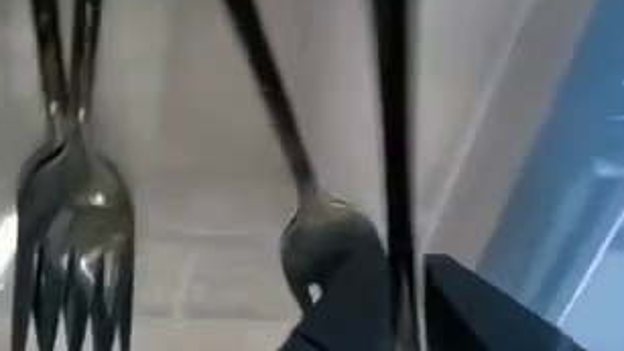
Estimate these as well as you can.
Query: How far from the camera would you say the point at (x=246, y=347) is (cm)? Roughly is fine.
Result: Around 19 cm
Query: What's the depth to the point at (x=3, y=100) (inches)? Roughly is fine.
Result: Around 5 in
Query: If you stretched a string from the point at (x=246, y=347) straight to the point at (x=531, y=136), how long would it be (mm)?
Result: Around 98 mm
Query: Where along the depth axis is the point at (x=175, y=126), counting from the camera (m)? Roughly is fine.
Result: Around 0.15 m
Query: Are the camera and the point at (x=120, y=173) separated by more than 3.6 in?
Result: Yes
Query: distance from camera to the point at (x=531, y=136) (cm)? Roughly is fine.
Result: Around 16 cm
